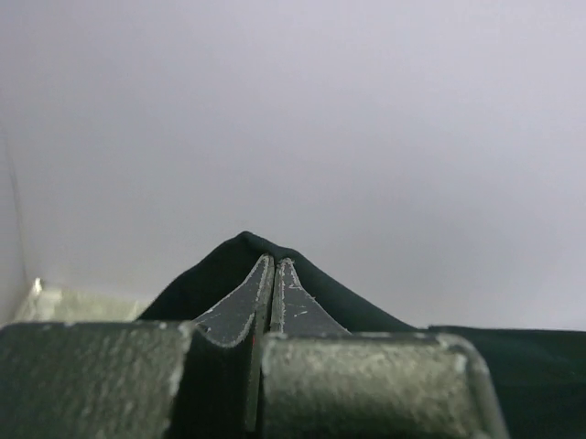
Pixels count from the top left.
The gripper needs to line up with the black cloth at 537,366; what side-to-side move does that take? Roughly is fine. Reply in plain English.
25 cm to the right to line up with the black cloth at 537,366.
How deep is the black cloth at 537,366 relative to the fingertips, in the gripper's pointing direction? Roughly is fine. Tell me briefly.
3 cm ahead.
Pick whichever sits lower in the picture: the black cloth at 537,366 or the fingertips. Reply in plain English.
The black cloth at 537,366 is lower in the picture.
